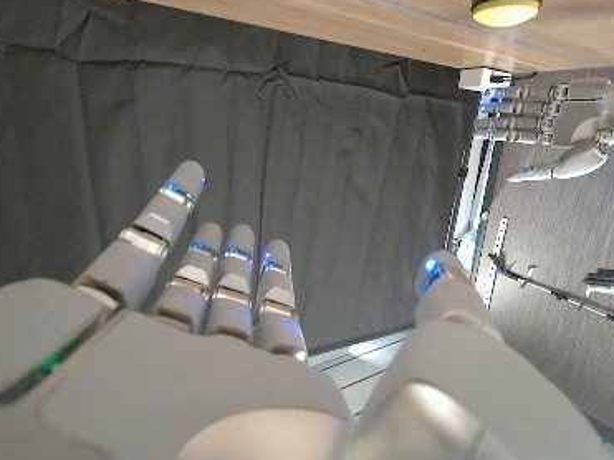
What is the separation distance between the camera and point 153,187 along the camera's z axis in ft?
2.588

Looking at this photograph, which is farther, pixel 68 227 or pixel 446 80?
pixel 446 80

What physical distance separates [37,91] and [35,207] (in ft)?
0.647

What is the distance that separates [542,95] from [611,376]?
1.892 meters

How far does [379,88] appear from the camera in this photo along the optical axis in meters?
1.002

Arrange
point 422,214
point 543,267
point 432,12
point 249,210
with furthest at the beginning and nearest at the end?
1. point 543,267
2. point 422,214
3. point 249,210
4. point 432,12

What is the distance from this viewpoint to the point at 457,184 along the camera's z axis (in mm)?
1322

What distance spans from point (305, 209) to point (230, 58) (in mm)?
402

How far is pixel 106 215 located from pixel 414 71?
2.811 feet

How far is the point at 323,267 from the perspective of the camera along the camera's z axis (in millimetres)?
1127

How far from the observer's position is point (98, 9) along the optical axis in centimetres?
63.4

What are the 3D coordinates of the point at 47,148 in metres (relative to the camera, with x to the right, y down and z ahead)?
(-0.475, -0.137, 0.666)

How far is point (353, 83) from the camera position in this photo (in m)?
0.956

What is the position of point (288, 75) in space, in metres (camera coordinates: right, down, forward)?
(-0.043, -0.328, 0.859)

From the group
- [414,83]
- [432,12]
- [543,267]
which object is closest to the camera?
[432,12]

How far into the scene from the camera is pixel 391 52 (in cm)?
85.6

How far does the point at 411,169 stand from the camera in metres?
1.175

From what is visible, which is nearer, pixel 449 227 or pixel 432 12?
pixel 432 12

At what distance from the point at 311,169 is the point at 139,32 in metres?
0.482

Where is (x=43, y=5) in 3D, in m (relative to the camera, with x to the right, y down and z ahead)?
(-0.424, -0.333, 0.596)

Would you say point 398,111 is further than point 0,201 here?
Yes

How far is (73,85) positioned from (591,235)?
2168 mm

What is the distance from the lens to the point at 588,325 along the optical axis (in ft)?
6.232
